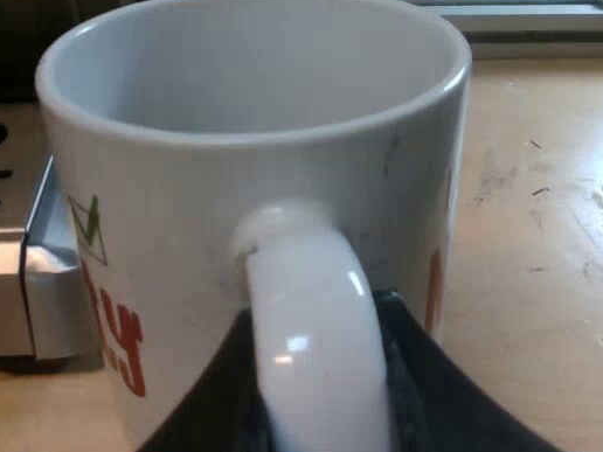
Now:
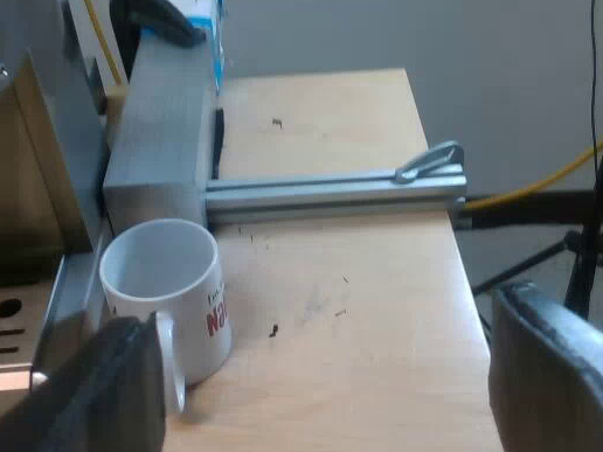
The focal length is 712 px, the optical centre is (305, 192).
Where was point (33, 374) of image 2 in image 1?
[27, 249]
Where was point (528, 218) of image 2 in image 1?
hidden
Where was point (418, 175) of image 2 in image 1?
out of view
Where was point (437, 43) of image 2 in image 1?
out of view
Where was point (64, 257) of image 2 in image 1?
hidden
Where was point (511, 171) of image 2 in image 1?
hidden
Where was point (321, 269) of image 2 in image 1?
[492, 128]
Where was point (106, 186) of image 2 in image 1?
out of view
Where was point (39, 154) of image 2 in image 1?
out of view
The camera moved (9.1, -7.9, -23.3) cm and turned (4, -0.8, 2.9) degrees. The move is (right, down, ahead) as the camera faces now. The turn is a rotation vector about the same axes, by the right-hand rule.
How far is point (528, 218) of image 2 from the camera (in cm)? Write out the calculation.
Match in image 1: hidden, so can't triangulate
Estimated depth: about 187.1 cm
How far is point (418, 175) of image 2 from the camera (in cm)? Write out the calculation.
Match in image 1: out of view, so can't triangulate
Estimated depth: about 66.5 cm
